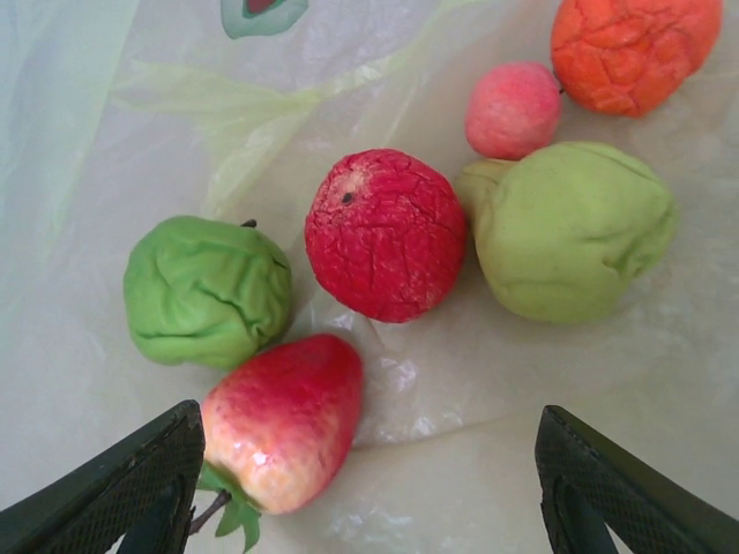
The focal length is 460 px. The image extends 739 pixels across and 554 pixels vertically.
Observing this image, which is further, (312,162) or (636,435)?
(312,162)

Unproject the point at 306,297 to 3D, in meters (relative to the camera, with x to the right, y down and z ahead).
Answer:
(-0.030, 0.012, 0.228)

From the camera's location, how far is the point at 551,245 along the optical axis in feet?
0.466

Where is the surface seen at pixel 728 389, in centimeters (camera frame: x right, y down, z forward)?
(12.8, 4.1, 16.0)

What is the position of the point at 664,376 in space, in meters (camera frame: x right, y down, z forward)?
(0.111, 0.038, 0.168)

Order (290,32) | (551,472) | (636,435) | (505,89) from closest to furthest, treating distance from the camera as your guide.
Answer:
(551,472) → (636,435) → (505,89) → (290,32)

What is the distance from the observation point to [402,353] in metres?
0.205

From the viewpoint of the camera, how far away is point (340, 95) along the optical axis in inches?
9.55

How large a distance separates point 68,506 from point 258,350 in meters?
0.136

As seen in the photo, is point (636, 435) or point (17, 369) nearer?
point (636, 435)

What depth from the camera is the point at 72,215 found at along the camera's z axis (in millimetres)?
325

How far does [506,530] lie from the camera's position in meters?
0.167

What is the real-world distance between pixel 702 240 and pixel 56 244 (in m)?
0.381

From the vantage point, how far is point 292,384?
170 millimetres

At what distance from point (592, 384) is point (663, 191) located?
0.251ft

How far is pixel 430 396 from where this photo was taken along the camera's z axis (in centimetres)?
19.4

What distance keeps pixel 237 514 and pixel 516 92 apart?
19.7 centimetres

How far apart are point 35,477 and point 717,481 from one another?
319 millimetres

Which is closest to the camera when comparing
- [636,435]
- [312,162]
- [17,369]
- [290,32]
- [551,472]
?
[551,472]

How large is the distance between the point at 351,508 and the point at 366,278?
0.324ft

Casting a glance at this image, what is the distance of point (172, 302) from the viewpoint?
0.177 meters

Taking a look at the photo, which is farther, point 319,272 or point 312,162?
point 312,162

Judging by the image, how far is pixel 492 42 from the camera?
0.784ft
